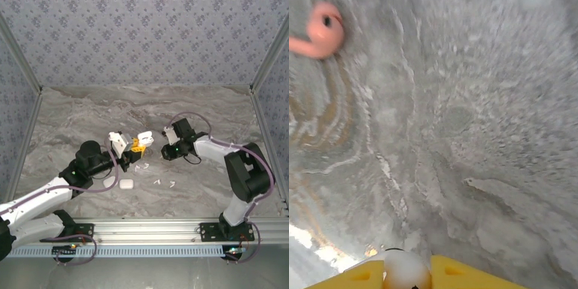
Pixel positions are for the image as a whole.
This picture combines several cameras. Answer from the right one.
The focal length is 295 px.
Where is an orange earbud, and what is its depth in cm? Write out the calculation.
Location: (316, 34)
Edge pixels: (300, 54), (340, 13)
Span in the image = √((340 − 300)² + (54 − 13)²) = 57 px
True span ≈ 2.5 cm
Depth = focal length × true span ÷ span in the image = 295 × 2.5 ÷ 57 = 12.9 cm
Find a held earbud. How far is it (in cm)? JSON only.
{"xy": [406, 286], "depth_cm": 8.0}
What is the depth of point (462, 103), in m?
0.116
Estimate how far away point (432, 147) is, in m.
0.119
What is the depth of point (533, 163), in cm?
10.8
